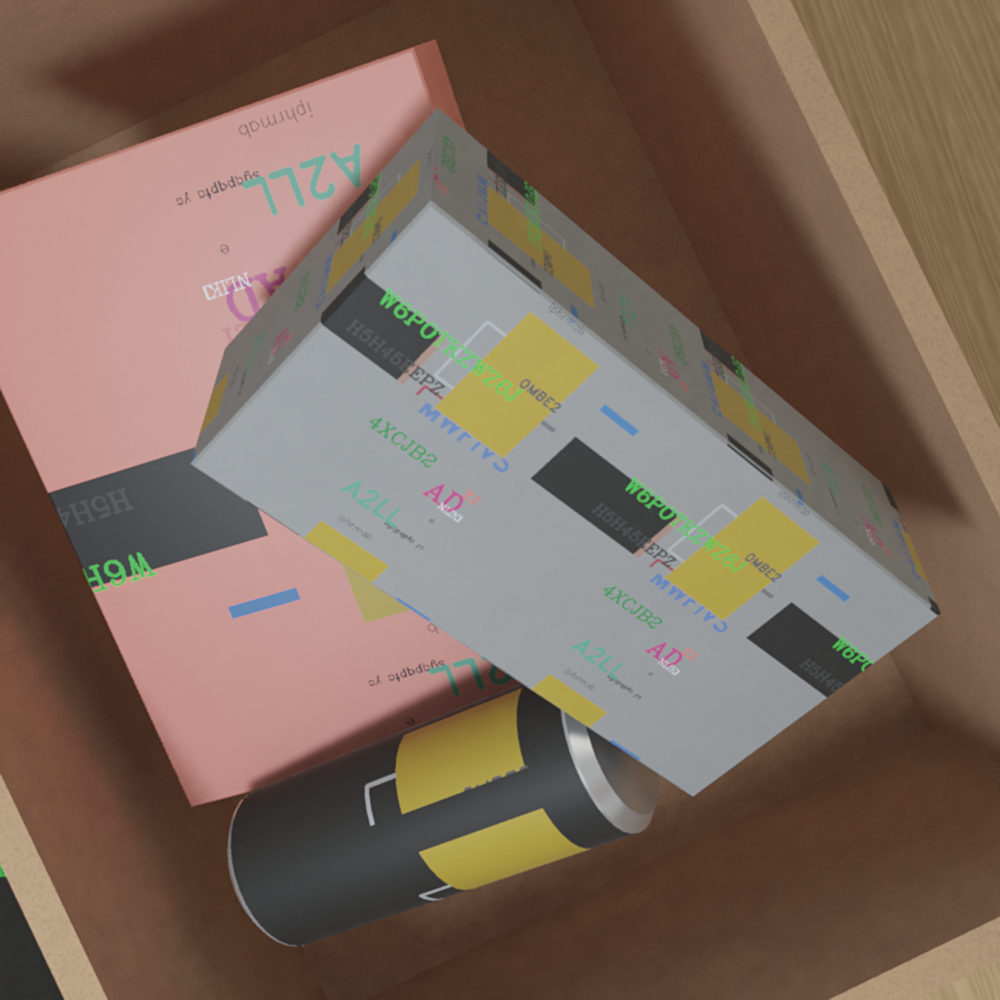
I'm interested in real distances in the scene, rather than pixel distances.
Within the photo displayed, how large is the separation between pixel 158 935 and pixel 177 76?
33.9 centimetres

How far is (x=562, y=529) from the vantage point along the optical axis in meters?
0.364

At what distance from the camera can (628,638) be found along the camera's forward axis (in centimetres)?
38.4

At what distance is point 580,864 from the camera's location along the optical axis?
2.009 ft

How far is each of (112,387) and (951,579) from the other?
0.274 m

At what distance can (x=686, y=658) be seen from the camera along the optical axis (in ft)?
1.275

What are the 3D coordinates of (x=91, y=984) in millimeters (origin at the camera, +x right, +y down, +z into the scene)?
(-112, 133, 396)

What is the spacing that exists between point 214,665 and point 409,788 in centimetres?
8.4

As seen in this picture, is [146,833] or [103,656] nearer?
[146,833]

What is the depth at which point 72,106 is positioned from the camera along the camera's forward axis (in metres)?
0.570

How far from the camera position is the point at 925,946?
400 millimetres

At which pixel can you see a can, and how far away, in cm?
[431, 816], 42.4 cm

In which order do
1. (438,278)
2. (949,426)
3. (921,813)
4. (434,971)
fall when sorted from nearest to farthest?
(438,278)
(949,426)
(921,813)
(434,971)

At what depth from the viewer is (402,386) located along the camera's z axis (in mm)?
339

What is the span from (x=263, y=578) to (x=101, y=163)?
0.135 metres

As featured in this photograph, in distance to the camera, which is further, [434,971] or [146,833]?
[434,971]

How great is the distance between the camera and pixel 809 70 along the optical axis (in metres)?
0.400

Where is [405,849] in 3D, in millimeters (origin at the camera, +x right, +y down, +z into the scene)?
(-28, 104, 429)
